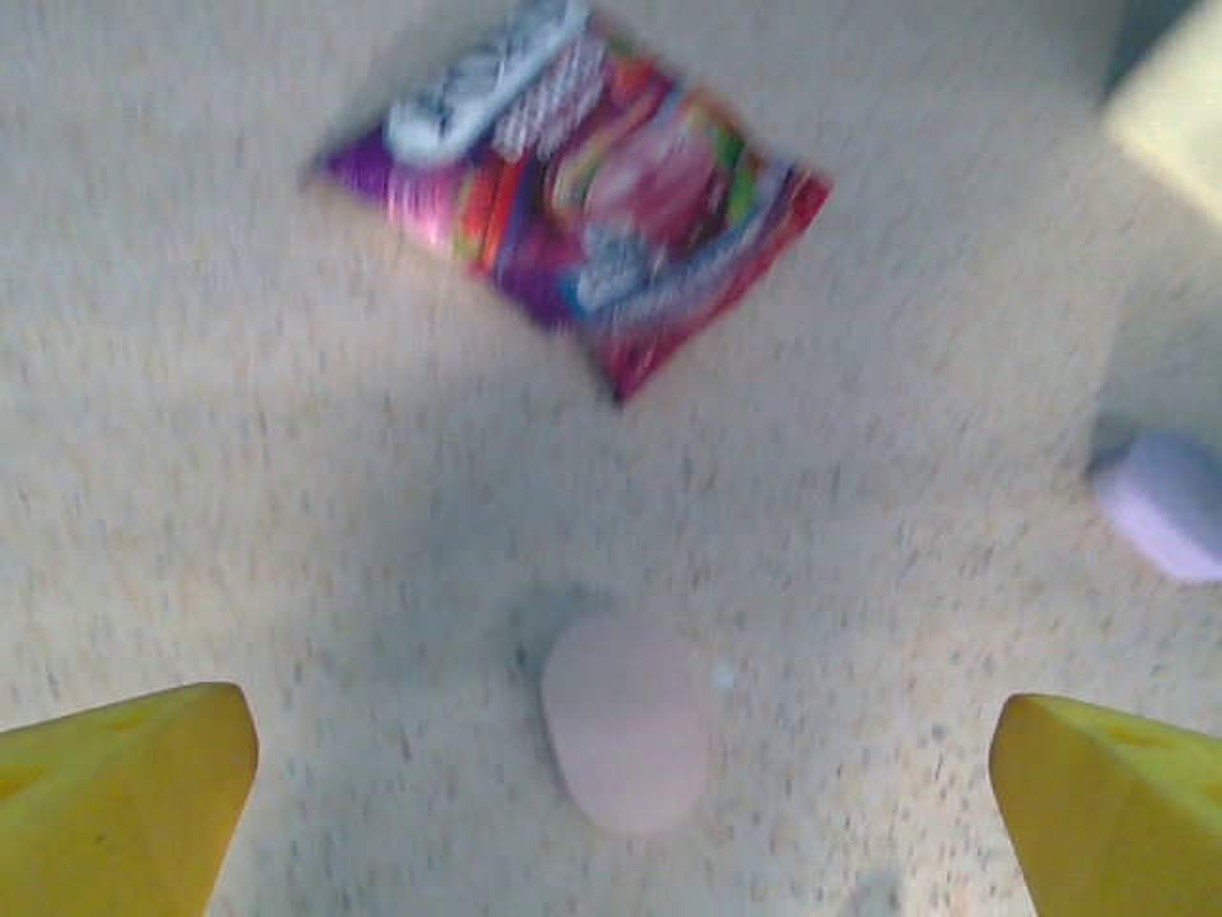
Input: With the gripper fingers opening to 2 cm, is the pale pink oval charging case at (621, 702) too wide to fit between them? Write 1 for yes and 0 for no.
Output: 1
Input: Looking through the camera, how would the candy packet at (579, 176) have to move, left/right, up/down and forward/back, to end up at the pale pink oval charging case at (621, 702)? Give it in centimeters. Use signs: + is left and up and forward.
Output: (-1, -17, -3)
